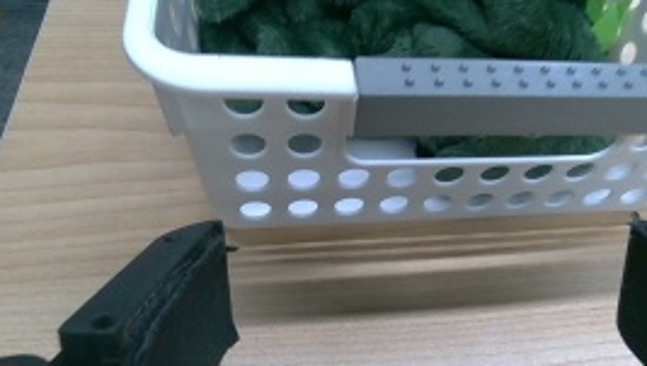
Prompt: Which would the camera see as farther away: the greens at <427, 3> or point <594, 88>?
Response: The greens at <427, 3>.

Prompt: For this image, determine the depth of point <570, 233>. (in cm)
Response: Approx. 18.2 centimeters.

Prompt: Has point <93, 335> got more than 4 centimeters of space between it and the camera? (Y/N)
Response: Y.

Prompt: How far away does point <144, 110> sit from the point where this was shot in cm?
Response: Approx. 20.9 centimeters.

